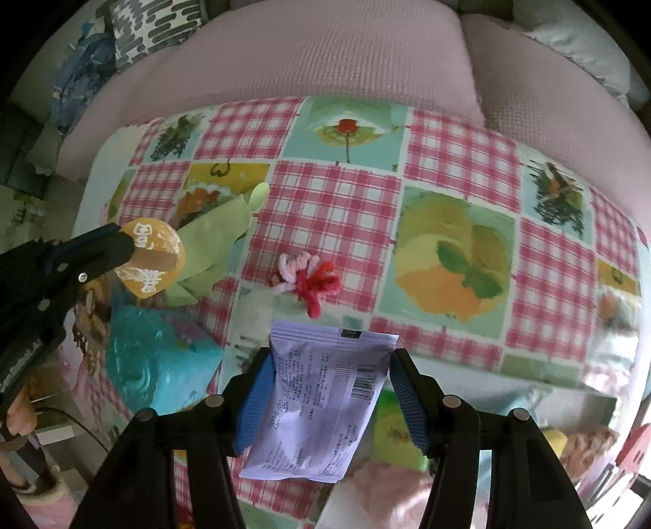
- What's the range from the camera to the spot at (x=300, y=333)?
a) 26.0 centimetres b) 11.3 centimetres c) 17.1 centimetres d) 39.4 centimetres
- b
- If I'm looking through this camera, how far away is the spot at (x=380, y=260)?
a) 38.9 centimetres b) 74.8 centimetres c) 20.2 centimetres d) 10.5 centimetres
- c
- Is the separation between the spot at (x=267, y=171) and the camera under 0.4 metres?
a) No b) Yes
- b
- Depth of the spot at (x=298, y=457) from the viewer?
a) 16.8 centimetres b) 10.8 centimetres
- b
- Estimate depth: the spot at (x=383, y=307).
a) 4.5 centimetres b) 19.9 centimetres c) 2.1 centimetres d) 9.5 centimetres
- b
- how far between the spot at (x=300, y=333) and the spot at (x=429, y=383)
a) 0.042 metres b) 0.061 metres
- b
